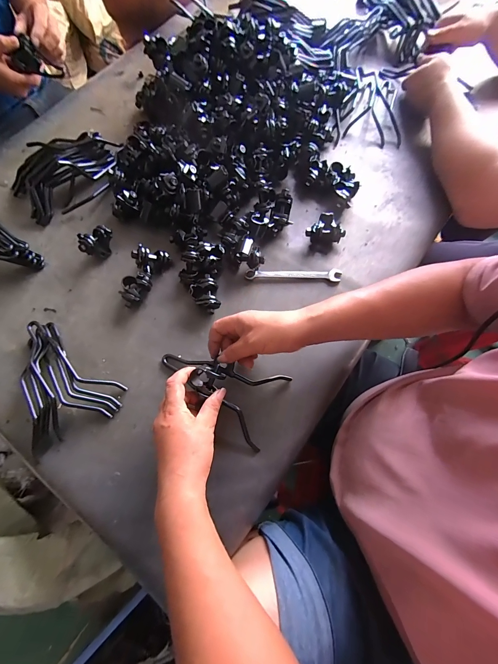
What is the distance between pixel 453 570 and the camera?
7.70 inches

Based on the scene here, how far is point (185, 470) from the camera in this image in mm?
284

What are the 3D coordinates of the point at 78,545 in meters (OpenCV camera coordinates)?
(-0.285, 0.358, 0.433)

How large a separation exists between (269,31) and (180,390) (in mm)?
711

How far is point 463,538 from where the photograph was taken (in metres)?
0.207

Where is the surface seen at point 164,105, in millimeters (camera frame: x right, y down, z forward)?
(-176, -463, 586)

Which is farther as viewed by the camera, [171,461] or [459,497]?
[171,461]

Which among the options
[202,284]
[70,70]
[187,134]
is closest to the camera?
[202,284]

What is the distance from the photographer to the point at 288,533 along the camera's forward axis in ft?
1.162

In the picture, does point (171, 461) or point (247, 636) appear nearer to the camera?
point (247, 636)

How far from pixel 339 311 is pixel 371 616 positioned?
34.1cm

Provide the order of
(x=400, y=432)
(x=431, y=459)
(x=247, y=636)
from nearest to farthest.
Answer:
(x=247, y=636), (x=431, y=459), (x=400, y=432)

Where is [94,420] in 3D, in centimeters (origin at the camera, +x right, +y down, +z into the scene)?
(-23.7, 13.7, 40.6)

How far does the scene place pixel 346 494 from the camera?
0.354 metres

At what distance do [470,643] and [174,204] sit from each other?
614mm

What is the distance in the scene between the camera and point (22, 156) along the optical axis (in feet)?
2.077

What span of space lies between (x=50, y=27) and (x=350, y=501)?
102.7cm

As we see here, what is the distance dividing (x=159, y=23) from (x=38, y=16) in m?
0.437

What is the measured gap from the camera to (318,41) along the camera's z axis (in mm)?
710

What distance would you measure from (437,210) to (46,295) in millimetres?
750

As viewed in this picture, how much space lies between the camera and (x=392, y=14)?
0.725 metres

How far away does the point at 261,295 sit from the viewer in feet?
1.598

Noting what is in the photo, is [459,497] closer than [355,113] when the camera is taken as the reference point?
Yes
